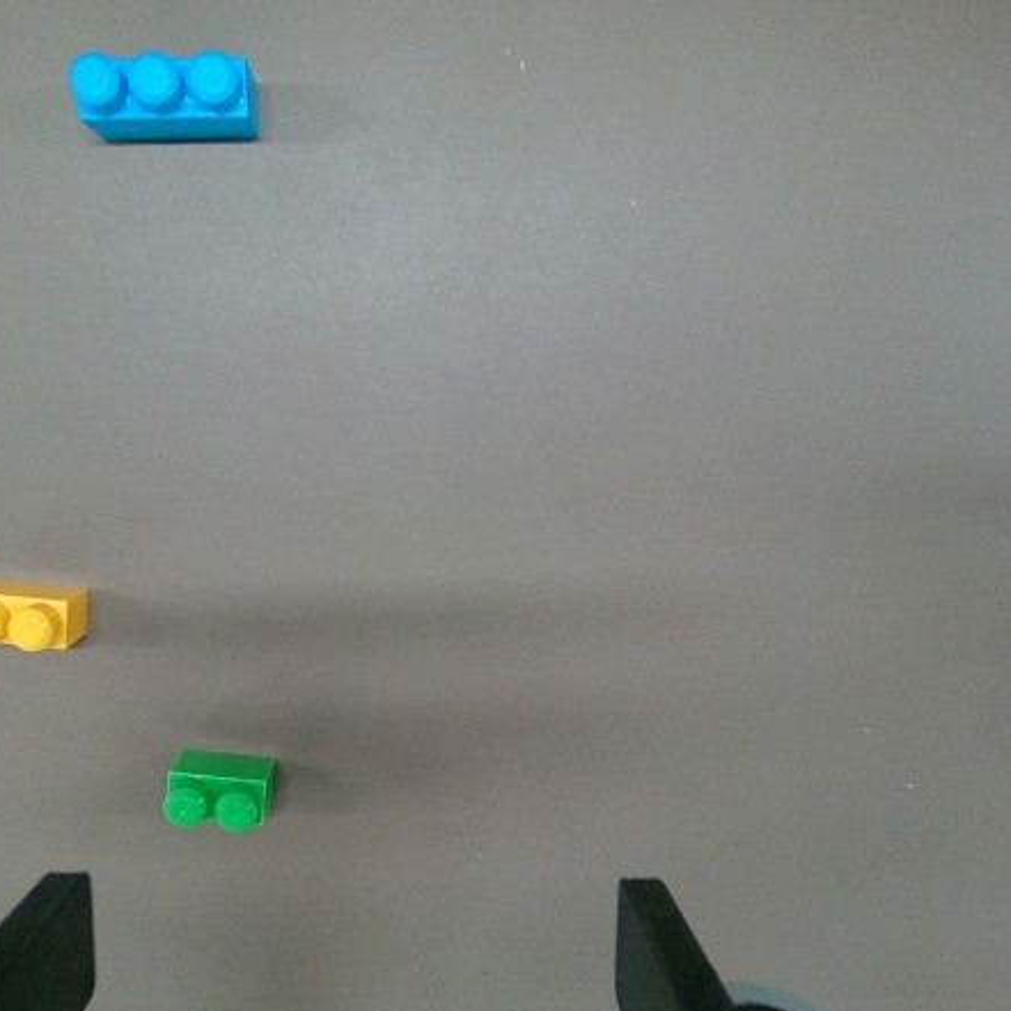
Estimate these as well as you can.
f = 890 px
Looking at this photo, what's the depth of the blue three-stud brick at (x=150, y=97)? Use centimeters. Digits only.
47.4

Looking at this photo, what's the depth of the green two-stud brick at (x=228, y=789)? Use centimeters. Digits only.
56.2

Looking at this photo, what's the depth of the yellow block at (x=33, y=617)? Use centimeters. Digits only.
53.0

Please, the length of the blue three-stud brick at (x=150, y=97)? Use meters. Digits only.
0.094

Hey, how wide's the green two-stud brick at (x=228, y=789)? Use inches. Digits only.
2.6

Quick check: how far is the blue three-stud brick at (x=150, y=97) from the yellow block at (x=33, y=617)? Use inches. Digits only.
11.9

